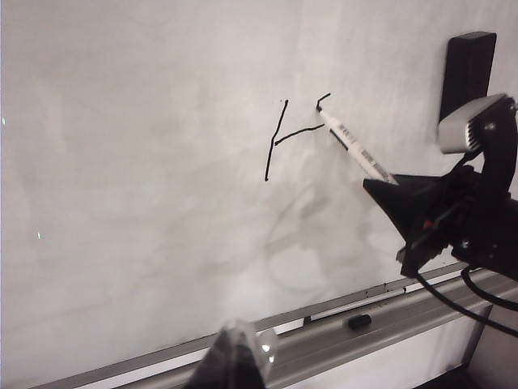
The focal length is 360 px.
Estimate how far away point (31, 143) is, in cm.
28.5
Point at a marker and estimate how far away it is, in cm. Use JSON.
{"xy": [356, 149], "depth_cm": 37.0}
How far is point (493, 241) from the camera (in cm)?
27.1
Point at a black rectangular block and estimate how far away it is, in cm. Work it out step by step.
Location: (469, 68)
Opposite edges: (443, 74), (488, 80)
Apparent size = √((488 - 443)² + (80 - 74)²) = 45 px
Physical size ≈ 5.5 cm
Depth = focal length · physical size / apparent size = 360 · 5.5 / 45 = 44.0 cm
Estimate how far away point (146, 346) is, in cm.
42.2
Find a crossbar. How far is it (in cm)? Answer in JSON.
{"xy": [299, 132], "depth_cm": 38.9}
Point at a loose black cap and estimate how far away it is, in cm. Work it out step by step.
Location: (360, 322)
Opposite edges: (347, 326), (369, 317)
Apparent size = √((369 - 347)² + (326 - 317)²) = 24 px
Physical size ≈ 3.8 cm
Depth = focal length · physical size / apparent size = 360 · 3.8 / 24 = 57.0 cm
